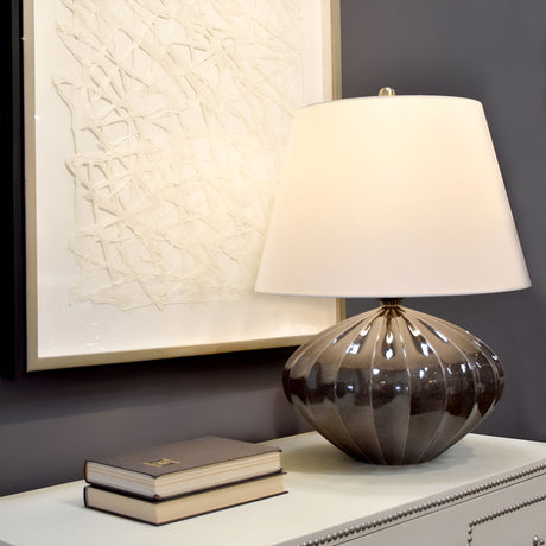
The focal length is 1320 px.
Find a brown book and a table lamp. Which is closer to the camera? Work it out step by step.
Brown book: at (183, 501), depth ≈ 186.3 cm
Table lamp: at (392, 248), depth ≈ 205.6 cm
Compare the depths: 186.3 < 205.6
Closer to the camera: brown book
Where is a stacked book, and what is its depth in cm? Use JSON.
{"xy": [184, 480], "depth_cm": 186.9}
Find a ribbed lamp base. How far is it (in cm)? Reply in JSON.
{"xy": [393, 385], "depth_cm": 207.4}
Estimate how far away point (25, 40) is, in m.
2.020
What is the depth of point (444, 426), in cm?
210.4
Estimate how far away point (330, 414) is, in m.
2.118
